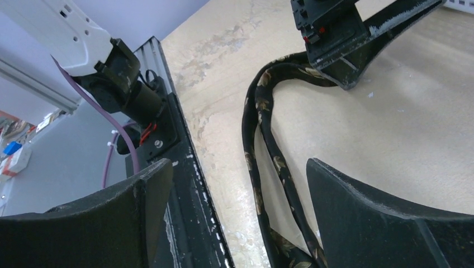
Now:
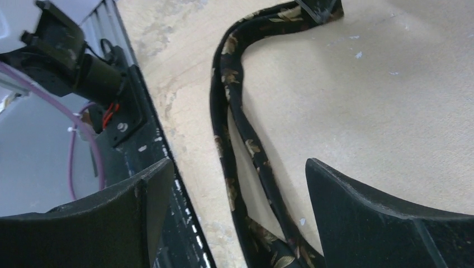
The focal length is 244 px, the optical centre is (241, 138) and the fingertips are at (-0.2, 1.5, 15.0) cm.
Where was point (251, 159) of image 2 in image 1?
[277, 173]
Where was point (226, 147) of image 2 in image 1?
[254, 163]
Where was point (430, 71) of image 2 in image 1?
[430, 110]
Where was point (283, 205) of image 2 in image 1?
[303, 216]
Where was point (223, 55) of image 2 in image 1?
[258, 86]
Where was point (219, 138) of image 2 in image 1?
[249, 154]
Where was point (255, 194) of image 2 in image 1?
[276, 207]
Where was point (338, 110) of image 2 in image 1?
[353, 139]
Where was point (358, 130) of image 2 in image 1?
[369, 156]
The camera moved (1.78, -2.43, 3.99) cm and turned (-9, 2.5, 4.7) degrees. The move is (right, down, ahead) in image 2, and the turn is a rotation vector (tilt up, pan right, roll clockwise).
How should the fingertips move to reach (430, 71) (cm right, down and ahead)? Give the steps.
Match in image 1: (430, 110)
Lens distortion: small, but there's too little parallax to triangulate reliably
Depth: about 19.8 cm
Right of the camera: about 15.6 cm
Down from the camera: about -5.5 cm
From the fingertips = (right, down, depth) - fingertips = (15.6, -5.5, 19.8) - (-0.2, 1.5, 15.0) = (15.8, -7.0, 4.8) cm
Between the fingers? no
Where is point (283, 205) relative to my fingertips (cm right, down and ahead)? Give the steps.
Match in image 1: (303, 216)
Lens distortion: small
Corrected for the turn = (303, 216) rotated by (9, -2.5, -4.7) degrees = (294, 170)
Disparity in y = 170 - 205 = -35 px
Pixels from centre = 170 - 138 = 32 px
Depth = (focal length * move down - pixels from centre * move ahead) / disparity = (244 * (-2.43) - 32 * 3.99) / (-35) = (-592.92 - 127.68) / (-35) = -720.6 / (-35) = 20.6 cm
Right of the camera = (x - centre x) * depth / focal length = (283 - 241) * 20.6 / 244 = 3.5 cm
Down from the camera = (y - centre y) * depth / focal length = (205 - 138) * 20.6 / 244 = 5.7 cm
From the fingertips = (right, down, depth) - fingertips = (3.5, 5.7, 20.6) - (-0.2, 1.5, 15.0) = (3.7, 4.2, 5.6) cm
Between the fingers? no
